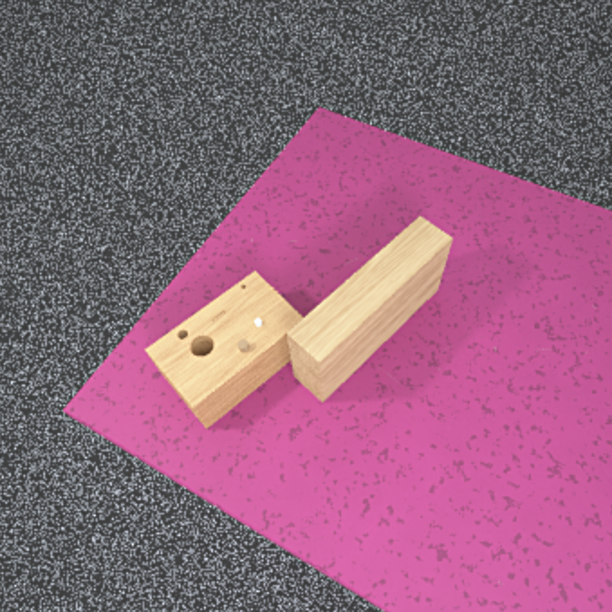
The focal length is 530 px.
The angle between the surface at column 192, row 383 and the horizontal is 0 deg.
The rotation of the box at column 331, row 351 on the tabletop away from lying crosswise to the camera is 44 deg.
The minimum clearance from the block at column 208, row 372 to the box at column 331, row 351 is 1.8 centimeters.
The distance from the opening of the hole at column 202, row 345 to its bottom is 4.5 centimeters.
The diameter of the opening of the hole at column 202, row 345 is 2.8 centimeters.
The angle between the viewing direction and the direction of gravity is 31 deg.
